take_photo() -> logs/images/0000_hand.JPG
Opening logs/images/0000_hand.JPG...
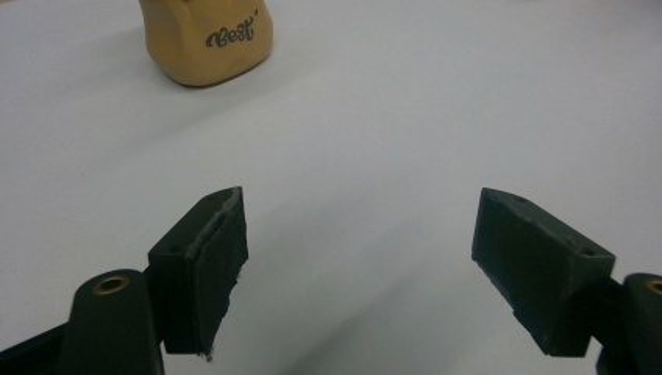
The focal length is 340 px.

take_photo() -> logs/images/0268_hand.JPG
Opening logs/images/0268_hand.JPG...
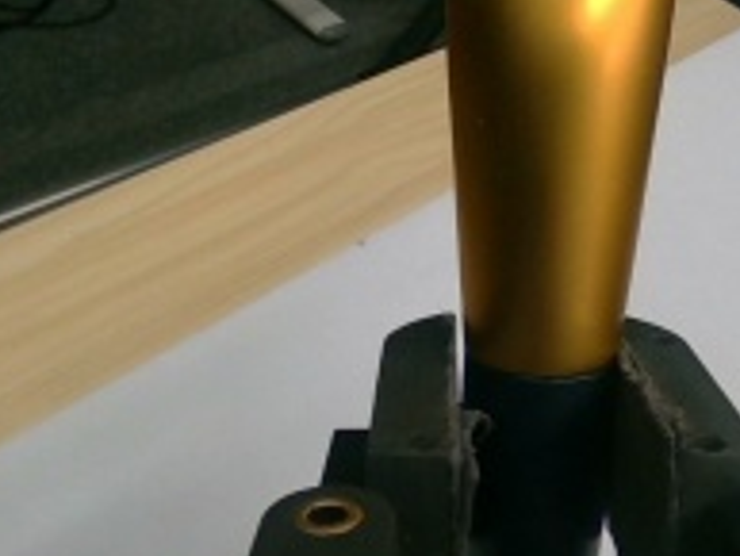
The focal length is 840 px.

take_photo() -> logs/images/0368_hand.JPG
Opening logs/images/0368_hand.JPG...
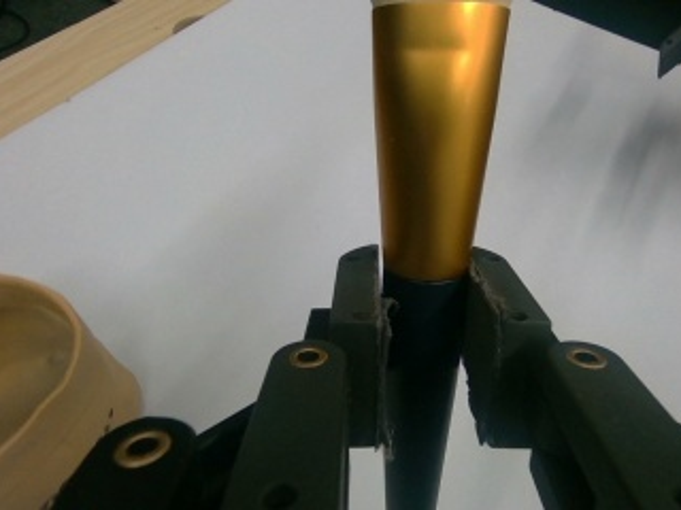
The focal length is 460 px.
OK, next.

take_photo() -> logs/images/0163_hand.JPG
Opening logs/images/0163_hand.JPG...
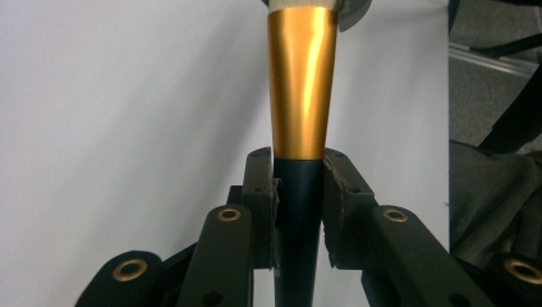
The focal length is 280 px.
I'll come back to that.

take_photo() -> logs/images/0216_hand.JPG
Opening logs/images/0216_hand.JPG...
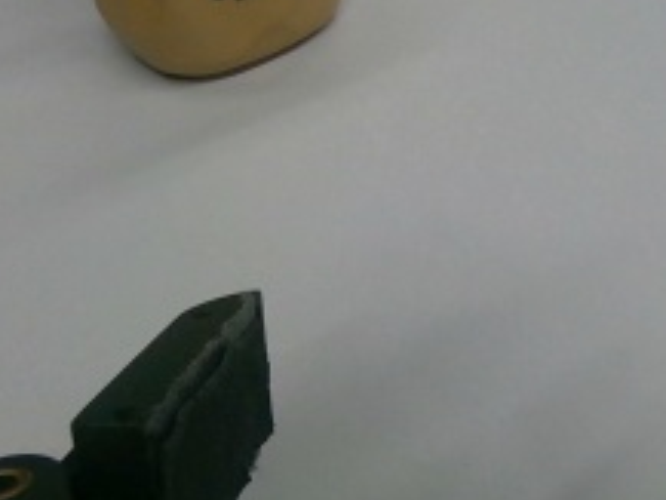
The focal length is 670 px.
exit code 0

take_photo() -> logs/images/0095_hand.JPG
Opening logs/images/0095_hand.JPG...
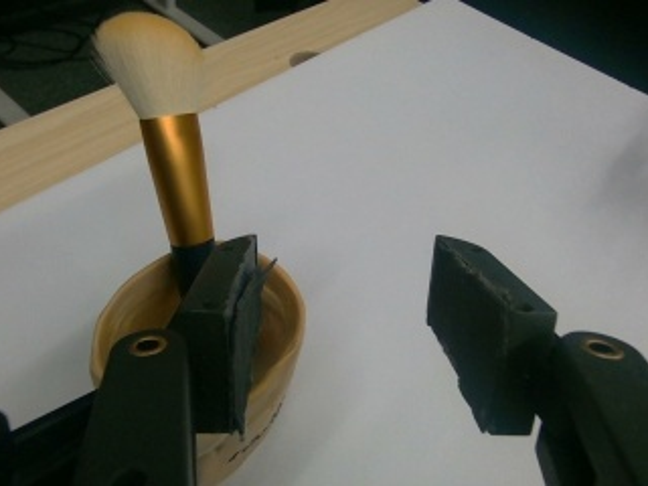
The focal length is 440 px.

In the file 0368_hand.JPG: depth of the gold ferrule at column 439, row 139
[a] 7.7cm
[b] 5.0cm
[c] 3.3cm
[a]
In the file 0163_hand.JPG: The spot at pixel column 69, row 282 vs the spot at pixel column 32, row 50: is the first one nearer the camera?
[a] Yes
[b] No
[a]
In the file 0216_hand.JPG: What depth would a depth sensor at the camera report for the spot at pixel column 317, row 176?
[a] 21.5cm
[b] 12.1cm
[a]
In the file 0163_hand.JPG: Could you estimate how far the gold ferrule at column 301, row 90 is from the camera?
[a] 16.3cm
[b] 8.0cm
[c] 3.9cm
[b]
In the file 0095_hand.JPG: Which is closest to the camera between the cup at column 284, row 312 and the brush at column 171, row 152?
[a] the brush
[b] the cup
[a]
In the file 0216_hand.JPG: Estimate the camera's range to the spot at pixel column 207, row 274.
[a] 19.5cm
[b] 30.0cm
[a]
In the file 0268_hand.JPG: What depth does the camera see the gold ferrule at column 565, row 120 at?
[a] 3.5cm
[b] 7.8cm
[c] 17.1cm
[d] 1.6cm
[b]
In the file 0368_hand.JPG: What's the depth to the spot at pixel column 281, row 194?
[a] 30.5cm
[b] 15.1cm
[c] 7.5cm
[a]
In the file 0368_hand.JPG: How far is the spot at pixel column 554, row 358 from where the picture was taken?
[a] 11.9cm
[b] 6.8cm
[b]
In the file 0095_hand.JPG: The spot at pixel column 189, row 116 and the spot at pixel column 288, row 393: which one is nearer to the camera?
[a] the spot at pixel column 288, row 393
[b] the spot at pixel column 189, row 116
[b]
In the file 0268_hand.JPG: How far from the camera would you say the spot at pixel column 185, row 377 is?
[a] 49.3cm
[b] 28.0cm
[b]
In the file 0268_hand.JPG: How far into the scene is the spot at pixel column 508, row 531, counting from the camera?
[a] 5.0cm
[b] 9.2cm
[b]
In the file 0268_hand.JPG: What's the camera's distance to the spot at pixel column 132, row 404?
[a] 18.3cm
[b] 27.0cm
[b]
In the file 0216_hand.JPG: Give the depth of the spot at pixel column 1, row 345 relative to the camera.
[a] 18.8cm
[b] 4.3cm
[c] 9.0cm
[a]
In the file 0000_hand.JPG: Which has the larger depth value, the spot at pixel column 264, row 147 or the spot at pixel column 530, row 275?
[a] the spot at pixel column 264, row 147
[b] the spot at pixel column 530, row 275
[a]
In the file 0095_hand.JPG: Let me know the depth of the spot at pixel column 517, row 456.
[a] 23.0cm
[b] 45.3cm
[a]
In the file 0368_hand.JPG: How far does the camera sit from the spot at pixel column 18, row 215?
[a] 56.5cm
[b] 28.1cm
[b]
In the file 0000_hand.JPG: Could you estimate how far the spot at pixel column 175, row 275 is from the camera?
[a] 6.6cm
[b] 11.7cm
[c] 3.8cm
[a]
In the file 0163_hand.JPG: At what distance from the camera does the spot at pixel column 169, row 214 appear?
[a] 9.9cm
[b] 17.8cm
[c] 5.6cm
[b]
